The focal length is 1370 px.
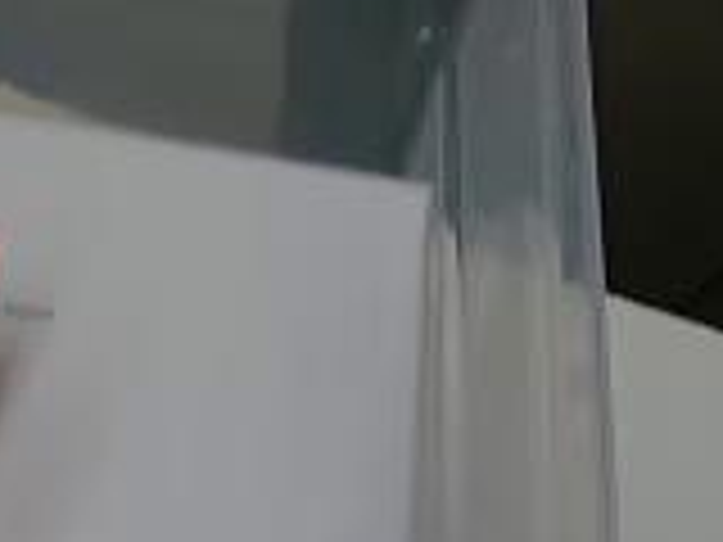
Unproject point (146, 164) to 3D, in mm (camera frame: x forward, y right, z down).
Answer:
(317, -49, -24)

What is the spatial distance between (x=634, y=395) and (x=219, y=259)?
0.22 m

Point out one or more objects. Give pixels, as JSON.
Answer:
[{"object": "clear box wall", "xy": [508, 399]}]

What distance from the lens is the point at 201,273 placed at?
0.30m

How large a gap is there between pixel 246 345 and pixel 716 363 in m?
0.26

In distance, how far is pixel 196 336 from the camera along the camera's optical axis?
287 mm

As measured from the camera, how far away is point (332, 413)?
0.28 metres

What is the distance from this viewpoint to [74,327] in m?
0.28

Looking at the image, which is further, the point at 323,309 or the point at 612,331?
the point at 612,331

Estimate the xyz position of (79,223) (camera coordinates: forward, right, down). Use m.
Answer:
(0.304, -0.061, -0.010)

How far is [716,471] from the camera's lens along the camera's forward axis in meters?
0.46

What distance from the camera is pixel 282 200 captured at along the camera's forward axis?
315 millimetres

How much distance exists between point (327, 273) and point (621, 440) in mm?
197

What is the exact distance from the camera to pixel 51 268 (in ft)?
0.97

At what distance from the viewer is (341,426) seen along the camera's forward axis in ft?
0.90

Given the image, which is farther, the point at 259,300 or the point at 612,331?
the point at 612,331

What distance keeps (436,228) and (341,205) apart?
0.074 feet
